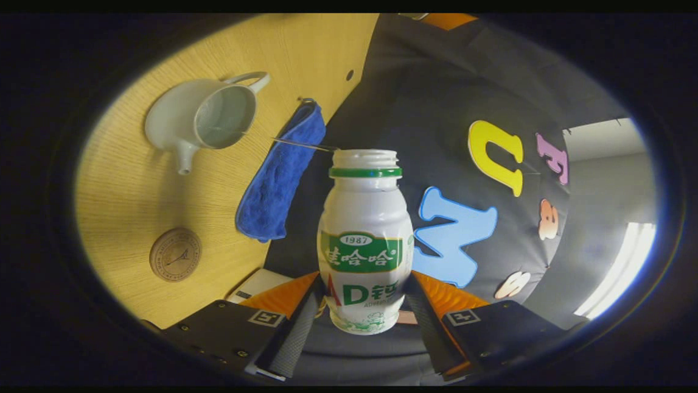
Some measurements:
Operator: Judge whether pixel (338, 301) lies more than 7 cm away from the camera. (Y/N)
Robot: Y
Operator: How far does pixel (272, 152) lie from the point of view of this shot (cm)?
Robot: About 32.2 cm
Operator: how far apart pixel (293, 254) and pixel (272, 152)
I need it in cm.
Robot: About 31.7 cm
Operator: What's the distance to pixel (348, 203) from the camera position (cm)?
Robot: About 9.8 cm
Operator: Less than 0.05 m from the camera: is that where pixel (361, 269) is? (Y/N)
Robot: N
